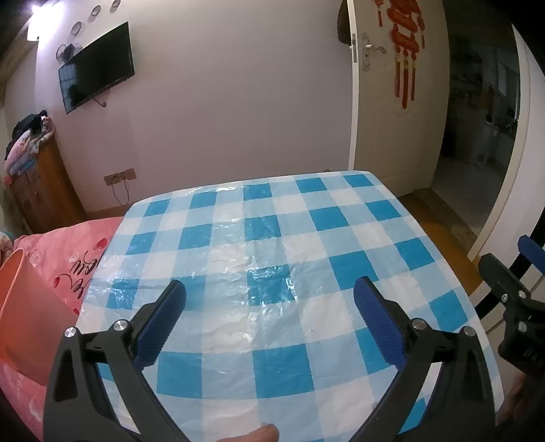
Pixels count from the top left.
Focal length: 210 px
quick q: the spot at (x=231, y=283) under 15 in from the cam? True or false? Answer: True.
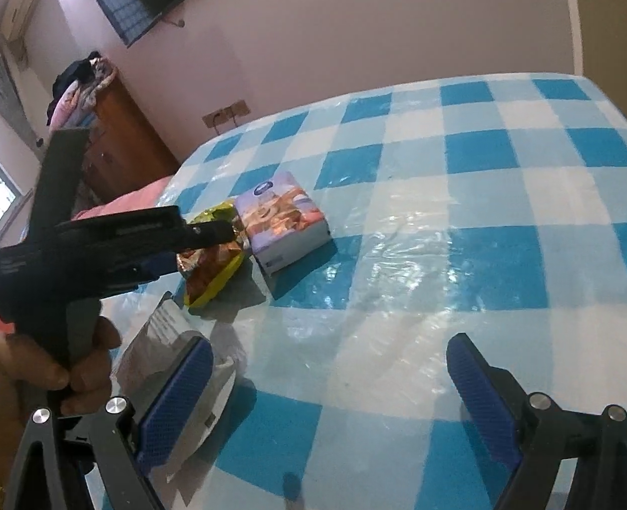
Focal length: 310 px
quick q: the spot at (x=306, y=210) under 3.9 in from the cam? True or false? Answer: False.
